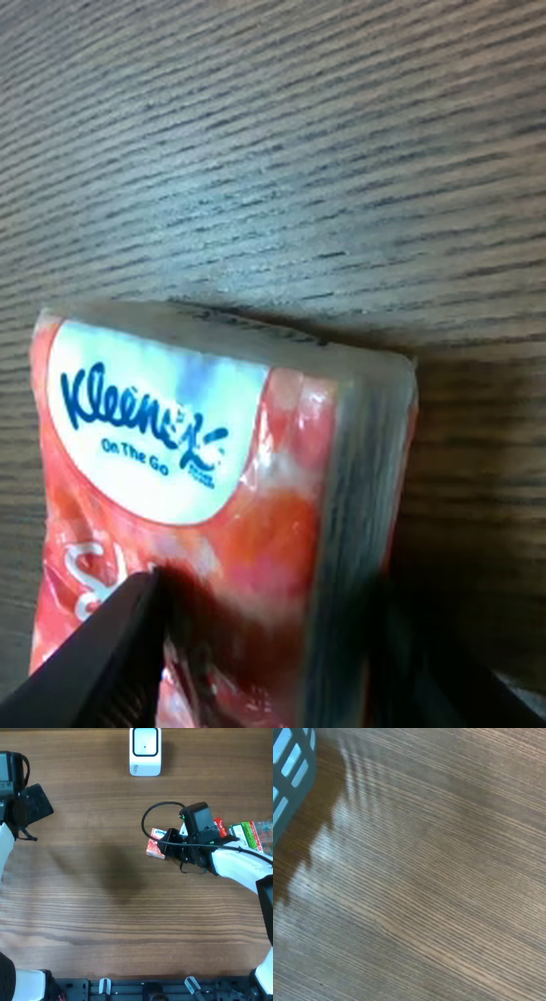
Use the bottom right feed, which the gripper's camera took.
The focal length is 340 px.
1. distance camera the spot at pixel column 530, row 754
[centimeters]
30.0
2. distance camera the spot at pixel column 410, row 948
[centimeters]
27.9
3. distance camera the spot at pixel column 492, row 893
[centimeters]
28.3
4. distance camera the spot at pixel column 375, row 987
[centimeters]
27.5
